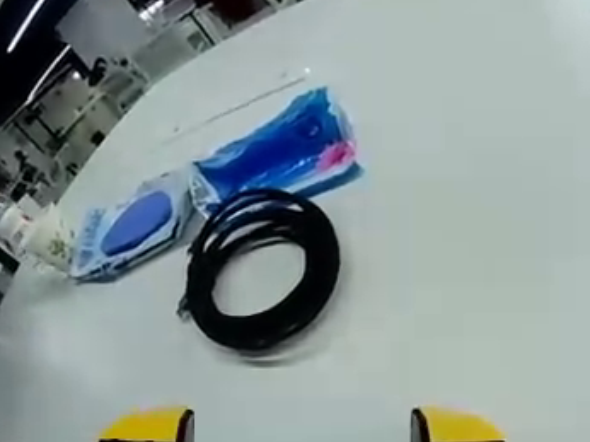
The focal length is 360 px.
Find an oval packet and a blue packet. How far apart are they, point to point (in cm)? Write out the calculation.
Oval packet: pixel (132, 226), depth ≈ 35.6 cm
Blue packet: pixel (280, 151), depth ≈ 27.4 cm
Gap across the image ≈ 16.9 cm
Depth gap = 35.6 - 27.4 = 8.2 cm
Straight-line distance = √(gap across the image² + depth gap²) = √(16.9² + 8.2²) = 18.8 cm
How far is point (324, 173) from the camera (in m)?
0.25
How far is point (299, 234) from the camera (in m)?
0.22
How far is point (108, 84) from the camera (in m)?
3.37
